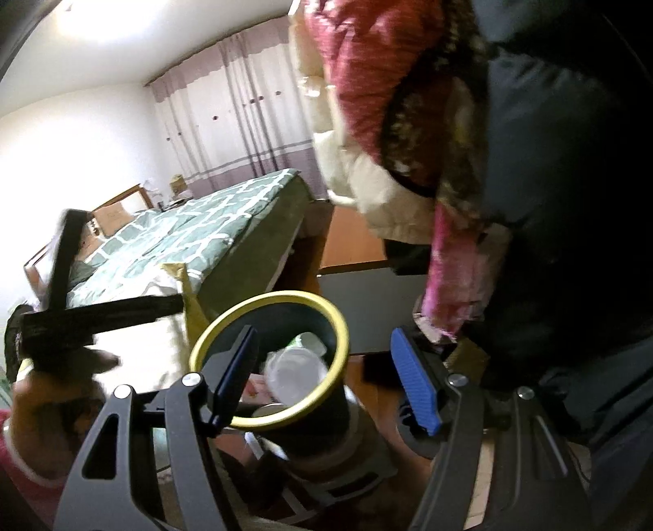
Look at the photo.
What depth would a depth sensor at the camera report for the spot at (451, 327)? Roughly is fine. Around 0.24 metres
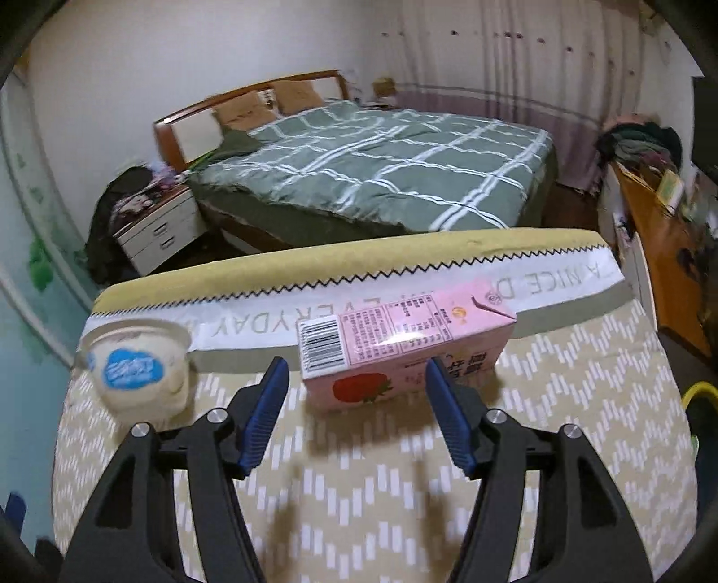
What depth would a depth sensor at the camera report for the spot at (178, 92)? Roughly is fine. Around 1.32 metres
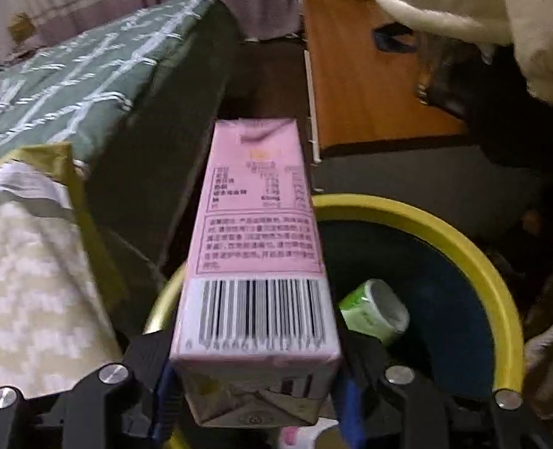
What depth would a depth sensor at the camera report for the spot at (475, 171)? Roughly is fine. Around 0.55 metres
